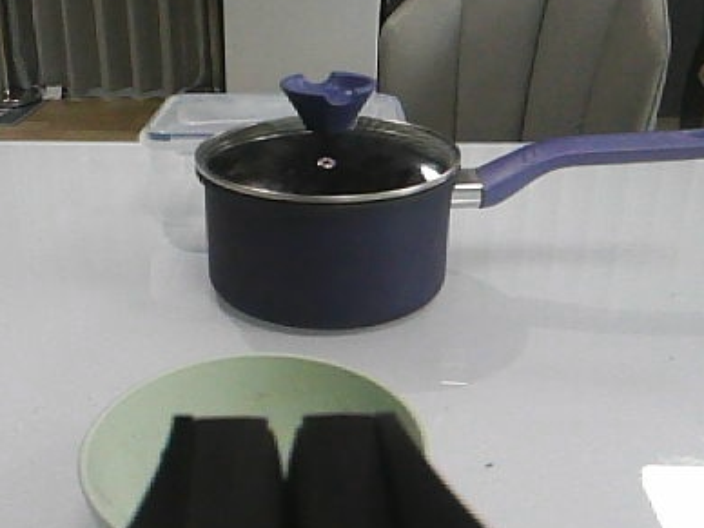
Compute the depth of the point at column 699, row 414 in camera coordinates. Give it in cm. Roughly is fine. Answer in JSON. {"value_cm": 49}
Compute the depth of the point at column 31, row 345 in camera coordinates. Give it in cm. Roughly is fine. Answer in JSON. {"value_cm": 53}
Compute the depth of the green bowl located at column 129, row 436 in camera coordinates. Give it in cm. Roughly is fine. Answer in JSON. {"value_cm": 38}
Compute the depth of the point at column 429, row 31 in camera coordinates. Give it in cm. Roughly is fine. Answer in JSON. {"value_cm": 160}
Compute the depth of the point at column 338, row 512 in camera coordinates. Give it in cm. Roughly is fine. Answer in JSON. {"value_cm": 10}
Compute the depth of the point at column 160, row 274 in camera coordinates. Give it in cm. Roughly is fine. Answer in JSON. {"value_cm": 63}
